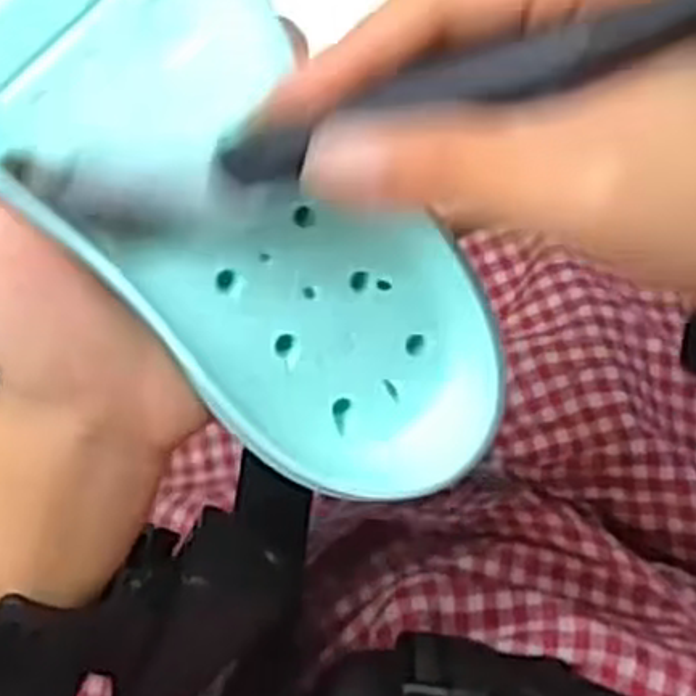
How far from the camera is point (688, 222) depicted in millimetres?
205

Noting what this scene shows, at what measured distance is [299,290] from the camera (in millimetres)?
284

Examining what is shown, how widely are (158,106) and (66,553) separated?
11.8 centimetres

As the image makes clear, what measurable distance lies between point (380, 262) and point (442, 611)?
168 mm

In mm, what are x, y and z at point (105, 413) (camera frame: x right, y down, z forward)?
(-60, 16, 281)

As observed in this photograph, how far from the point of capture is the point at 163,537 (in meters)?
0.347

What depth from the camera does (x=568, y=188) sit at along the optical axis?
203 mm

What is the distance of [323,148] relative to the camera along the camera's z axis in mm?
218

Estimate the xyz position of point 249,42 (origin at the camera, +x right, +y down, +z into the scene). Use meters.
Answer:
(-0.023, -0.073, 0.269)

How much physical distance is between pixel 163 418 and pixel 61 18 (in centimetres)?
10.2

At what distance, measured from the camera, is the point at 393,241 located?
28.9 centimetres

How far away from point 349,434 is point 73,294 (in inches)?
3.05

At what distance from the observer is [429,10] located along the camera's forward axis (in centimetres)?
21.0

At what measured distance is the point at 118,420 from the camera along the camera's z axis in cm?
28.4

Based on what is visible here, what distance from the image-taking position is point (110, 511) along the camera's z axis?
0.301m

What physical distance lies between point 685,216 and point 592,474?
28.8 centimetres

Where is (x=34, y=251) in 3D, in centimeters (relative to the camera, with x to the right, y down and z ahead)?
(-7.3, -2.2, 26.2)
